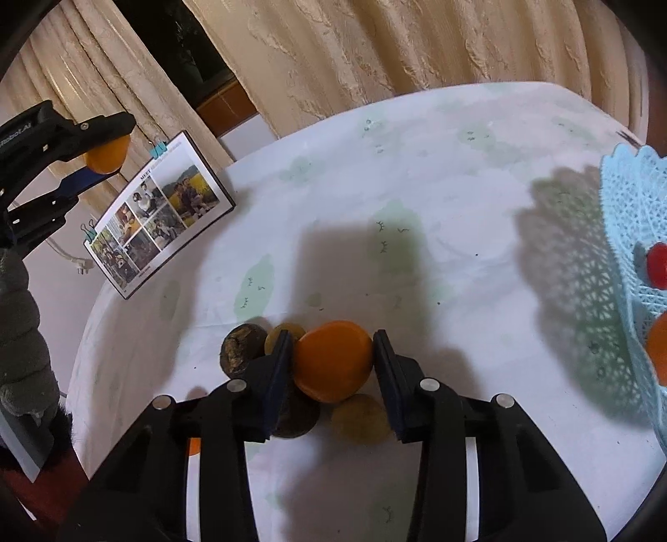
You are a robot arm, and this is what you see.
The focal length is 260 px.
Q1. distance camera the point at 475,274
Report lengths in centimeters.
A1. Close to 13.6 centimeters.

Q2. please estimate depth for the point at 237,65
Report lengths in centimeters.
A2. 37.7 centimeters or so.

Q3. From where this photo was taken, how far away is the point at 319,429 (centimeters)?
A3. Depth: 12.3 centimeters.

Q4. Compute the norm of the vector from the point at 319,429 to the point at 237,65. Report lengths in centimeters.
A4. My estimate is 60.8 centimeters.

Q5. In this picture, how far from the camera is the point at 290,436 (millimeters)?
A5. About 115 millimeters from the camera.

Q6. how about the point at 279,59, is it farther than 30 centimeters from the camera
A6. yes

